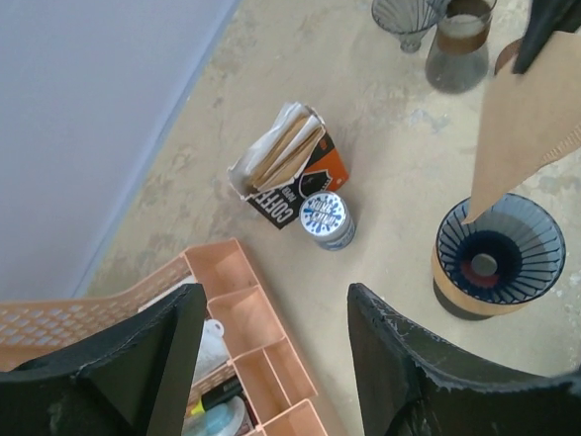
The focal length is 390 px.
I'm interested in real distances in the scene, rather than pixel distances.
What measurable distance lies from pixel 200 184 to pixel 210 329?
0.28 meters

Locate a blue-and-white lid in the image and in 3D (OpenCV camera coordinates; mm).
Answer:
[327, 219], at (48, 3, 500)

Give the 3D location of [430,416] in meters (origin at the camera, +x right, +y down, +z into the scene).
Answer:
(0.022, 0.032, 0.060)

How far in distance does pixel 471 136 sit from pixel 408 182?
0.11 meters

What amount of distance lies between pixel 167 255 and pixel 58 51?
337mm

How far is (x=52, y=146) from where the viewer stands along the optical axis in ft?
1.92

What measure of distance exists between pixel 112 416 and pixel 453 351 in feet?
0.23

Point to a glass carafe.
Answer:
(457, 42)

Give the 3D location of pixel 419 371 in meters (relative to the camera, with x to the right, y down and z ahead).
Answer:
(0.023, 0.027, 0.067)

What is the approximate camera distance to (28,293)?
61.8 cm

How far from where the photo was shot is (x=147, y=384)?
9.1 centimetres

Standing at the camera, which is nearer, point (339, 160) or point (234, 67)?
point (339, 160)

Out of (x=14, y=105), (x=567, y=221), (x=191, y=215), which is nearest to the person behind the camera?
(x=567, y=221)

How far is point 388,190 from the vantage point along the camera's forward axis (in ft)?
1.84

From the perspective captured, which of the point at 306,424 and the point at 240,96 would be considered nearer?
the point at 306,424

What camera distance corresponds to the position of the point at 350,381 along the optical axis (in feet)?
1.61

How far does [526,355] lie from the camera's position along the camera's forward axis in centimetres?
44.3

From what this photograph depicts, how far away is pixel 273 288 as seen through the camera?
1.855 ft

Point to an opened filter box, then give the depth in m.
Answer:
(289,170), 0.489 m

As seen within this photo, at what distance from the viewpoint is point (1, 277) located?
57.5 cm
